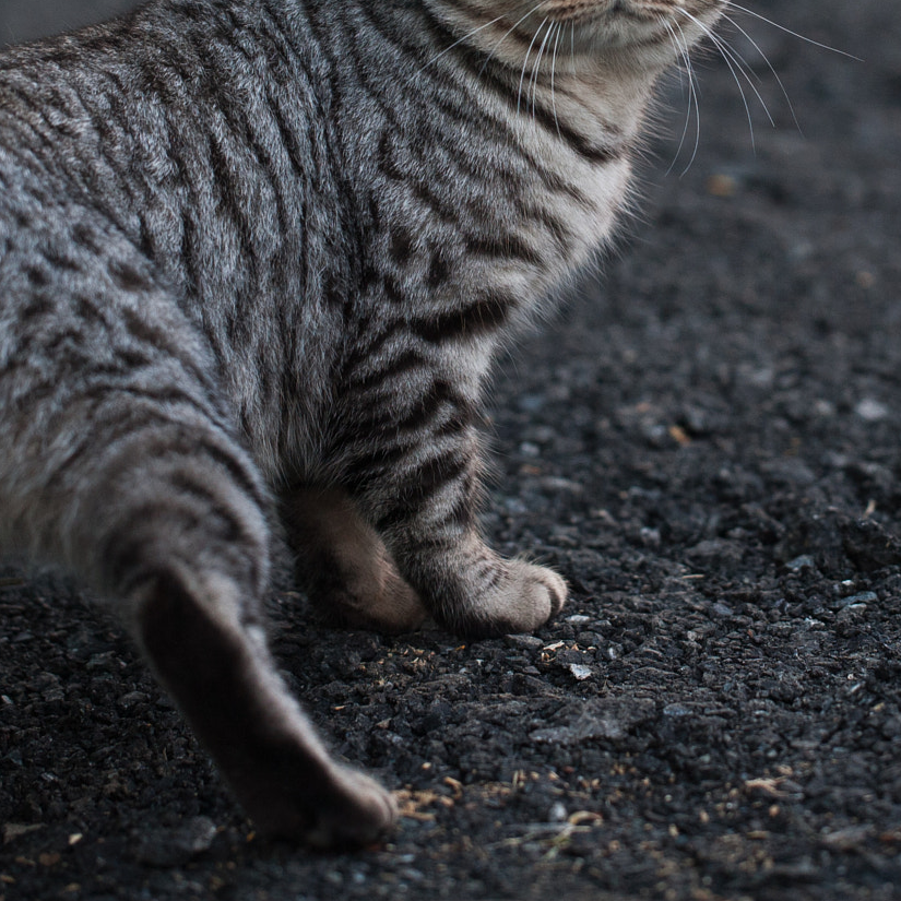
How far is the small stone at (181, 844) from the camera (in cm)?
250.0
